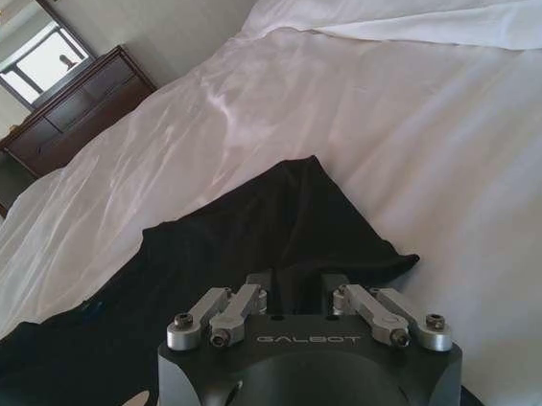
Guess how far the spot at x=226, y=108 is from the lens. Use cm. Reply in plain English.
67.6 cm or so.
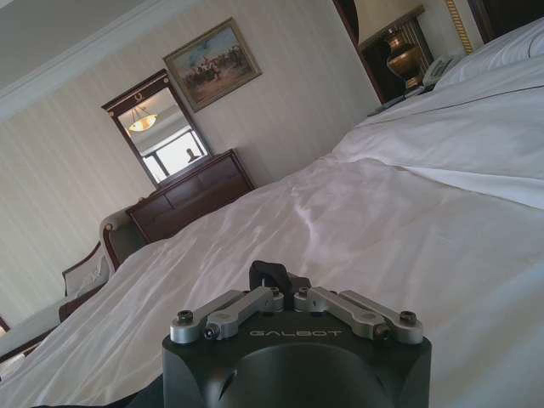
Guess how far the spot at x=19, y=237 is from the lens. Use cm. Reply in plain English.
352.4 cm or so.
